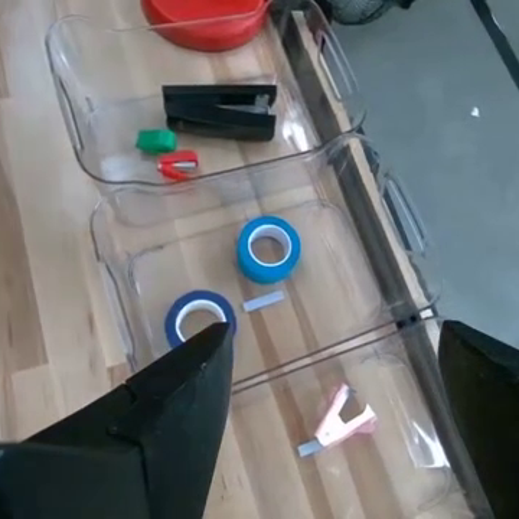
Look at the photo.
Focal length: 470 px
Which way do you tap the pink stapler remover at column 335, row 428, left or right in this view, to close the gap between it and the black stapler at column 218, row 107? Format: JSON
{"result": "left"}
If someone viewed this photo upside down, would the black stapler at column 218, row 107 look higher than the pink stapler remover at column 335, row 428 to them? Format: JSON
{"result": "no"}
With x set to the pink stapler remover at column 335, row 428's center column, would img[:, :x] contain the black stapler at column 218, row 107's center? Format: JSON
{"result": "yes"}
